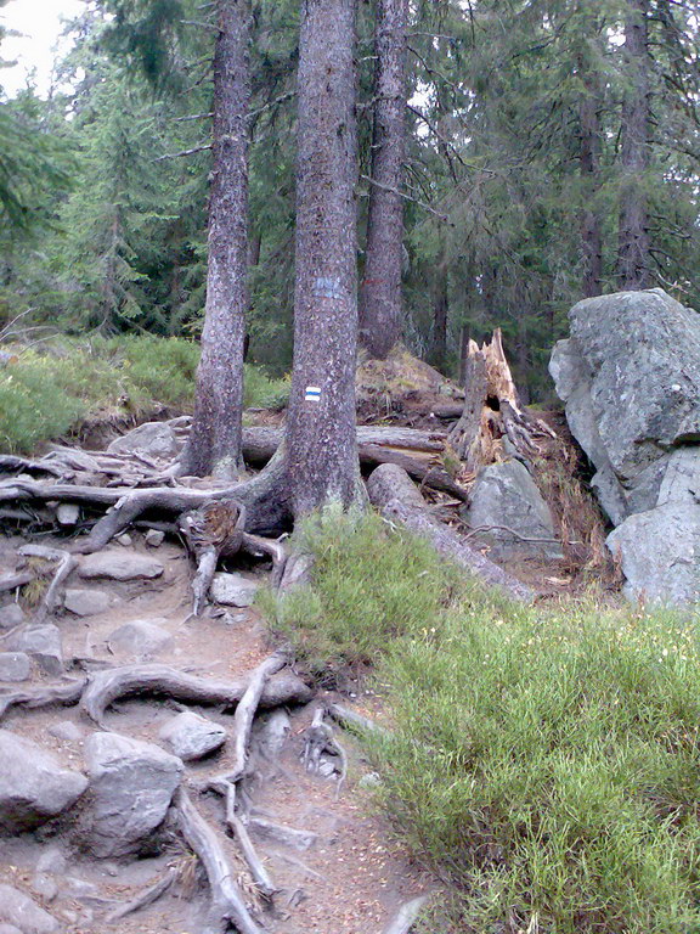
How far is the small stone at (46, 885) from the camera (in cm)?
406.2
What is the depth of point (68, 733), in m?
5.180
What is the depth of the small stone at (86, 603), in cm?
718.0
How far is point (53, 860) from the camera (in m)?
4.262
